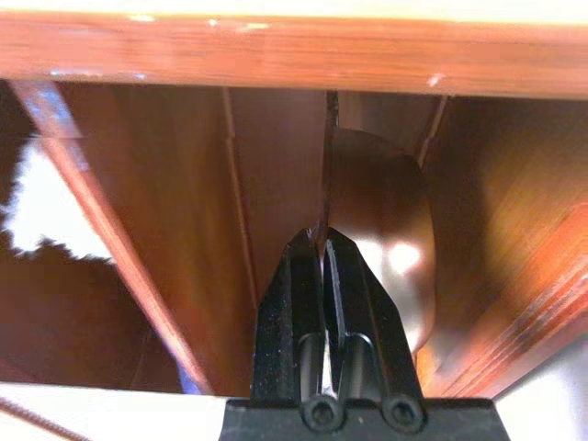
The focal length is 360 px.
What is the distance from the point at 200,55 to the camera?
0.241 feet

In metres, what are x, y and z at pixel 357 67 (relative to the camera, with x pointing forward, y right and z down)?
(0.074, 0.014, -0.031)

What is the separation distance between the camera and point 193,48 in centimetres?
7.2

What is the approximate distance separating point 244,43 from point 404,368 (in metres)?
0.070

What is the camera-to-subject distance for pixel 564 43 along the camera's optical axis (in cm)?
7.1

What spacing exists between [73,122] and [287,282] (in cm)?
7.6

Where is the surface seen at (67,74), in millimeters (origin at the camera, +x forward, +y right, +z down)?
(77, -48, -31)

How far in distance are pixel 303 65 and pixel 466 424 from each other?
0.073 m

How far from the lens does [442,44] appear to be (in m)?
0.071

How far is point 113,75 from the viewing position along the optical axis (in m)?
0.077

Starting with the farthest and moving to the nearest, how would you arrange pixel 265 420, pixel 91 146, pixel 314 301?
pixel 91 146 > pixel 314 301 > pixel 265 420

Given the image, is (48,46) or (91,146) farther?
(91,146)

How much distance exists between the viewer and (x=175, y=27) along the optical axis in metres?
0.070

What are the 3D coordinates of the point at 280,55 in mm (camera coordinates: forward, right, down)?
(73, -2, -33)

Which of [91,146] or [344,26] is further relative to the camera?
[91,146]

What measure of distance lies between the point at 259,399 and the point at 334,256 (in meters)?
0.039

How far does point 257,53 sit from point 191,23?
1.4 cm

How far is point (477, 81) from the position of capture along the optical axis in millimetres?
76

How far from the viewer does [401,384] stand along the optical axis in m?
0.065

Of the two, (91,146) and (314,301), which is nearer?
(314,301)

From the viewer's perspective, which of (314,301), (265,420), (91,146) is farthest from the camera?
(91,146)

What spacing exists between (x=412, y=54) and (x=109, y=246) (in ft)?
0.396

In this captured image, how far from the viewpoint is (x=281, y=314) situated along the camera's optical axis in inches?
2.97
